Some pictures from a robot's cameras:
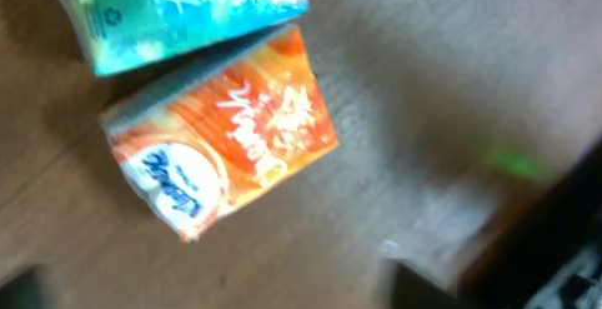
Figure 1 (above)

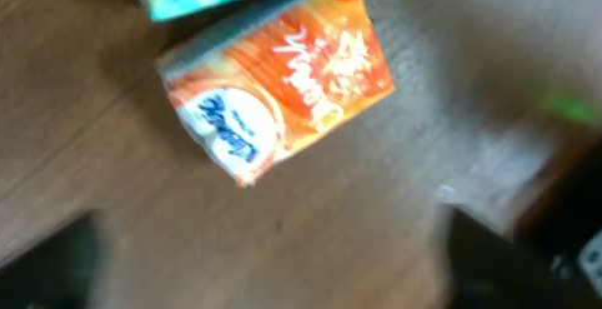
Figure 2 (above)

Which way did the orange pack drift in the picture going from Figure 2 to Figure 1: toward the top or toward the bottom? Toward the bottom
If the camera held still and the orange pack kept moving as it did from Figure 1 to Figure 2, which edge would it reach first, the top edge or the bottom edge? The top edge
